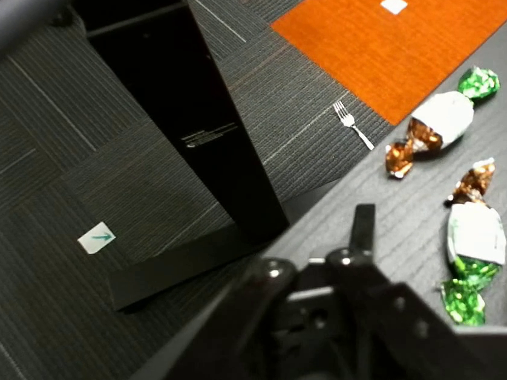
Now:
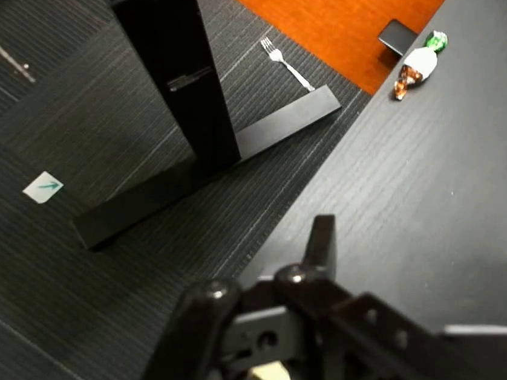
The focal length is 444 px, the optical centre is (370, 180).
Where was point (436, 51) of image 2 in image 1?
[475, 99]
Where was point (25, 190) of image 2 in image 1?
[79, 239]
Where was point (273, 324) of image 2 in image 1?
on the gripper
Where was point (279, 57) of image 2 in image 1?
[351, 123]
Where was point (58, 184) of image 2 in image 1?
[111, 236]
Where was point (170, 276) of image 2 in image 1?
hidden
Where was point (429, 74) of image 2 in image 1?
[458, 136]
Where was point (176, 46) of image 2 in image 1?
[185, 94]
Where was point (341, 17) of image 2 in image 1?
[423, 84]
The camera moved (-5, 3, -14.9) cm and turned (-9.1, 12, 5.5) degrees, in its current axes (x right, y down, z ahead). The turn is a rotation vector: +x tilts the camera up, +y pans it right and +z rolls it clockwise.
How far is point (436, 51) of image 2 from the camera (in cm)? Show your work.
Same point in image 1: (475, 99)
Lens distortion: small
With the camera's turn undone = (475, 99) rotated by (9.1, -12, -5.5) degrees = (371, 21)
Disparity in x = 371 − 436 = -65 px
Pixels from centre = 371 − 370 = 1 px
Depth = (focal length × move right − pixels from centre × move ahead) / disparity = (444 × (-5) − 1 × (-14.9)) / (-65) = (-2220 − (-14.9)) / (-65) = -2205.1 / (-65) = 33.9 cm
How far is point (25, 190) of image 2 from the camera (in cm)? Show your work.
Same point in image 1: (79, 239)
Lens distortion: small
With the camera's turn undone = (79, 239) rotated by (9.1, -12, -5.5) degrees = (-66, 209)
Disparity in x = -66 − 25 = -91 px
Pixels from centre = -66 − 370 = -436 px
Depth = (focal length × move right − pixels from centre × move ahead) / disparity = (444 × (-5) − (-436) × (-14.9)) / (-91) = (-2220 − 6496.4) / (-91) = -8716.4 / (-91) = 95.8 cm
